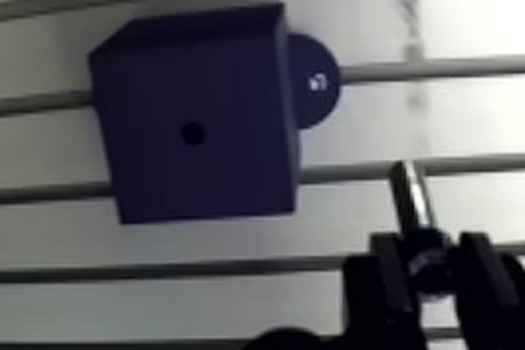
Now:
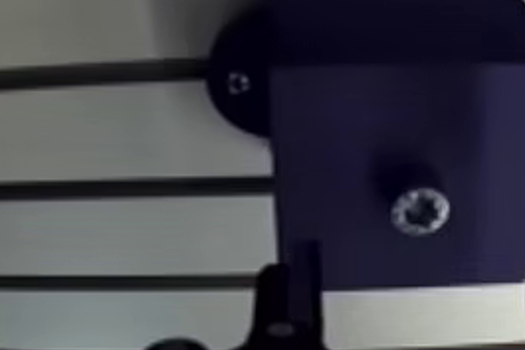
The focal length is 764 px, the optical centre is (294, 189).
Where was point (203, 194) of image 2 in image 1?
[108, 197]
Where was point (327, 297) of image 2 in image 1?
[212, 286]
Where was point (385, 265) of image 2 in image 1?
[186, 199]
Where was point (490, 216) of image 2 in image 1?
[250, 155]
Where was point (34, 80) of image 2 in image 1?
out of view
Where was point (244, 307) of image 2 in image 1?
[150, 296]
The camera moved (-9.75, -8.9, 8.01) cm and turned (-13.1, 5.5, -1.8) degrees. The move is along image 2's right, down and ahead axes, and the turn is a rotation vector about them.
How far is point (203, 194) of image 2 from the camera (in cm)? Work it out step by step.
Same point in image 1: (108, 197)
Lens distortion: small
With the camera's turn undone = (108, 197) rotated by (13.1, -5.5, 1.8) degrees = (25, 10)
Shift in y = 10 - 194 = -184 px
Pixels from centre = 10 - 189 = -179 px
Depth = (focal length * move down - pixels from centre * move ahead) / shift = (764 * (-8.9) - (-179) * 8.01) / (-184) = (-6799.6 - (-1433.79)) / (-184) = -5365.81 / (-184) = 29.2 cm
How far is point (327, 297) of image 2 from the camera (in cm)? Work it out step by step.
Same point in image 1: (212, 286)
Lens distortion: small
With the camera's turn undone = (212, 286) rotated by (13.1, -5.5, 1.8) degrees = (137, 107)
Shift in x = 137 - 327 = -190 px
Pixels from centre = 137 - 294 = -157 px
Depth = (focal length * move right - pixels from centre * move ahead) / shift = (764 * (-9.75) - (-157) * 8.01) / (-190) = (-7449 - (-1257.57)) / (-190) = -6191.43 / (-190) = 32.6 cm
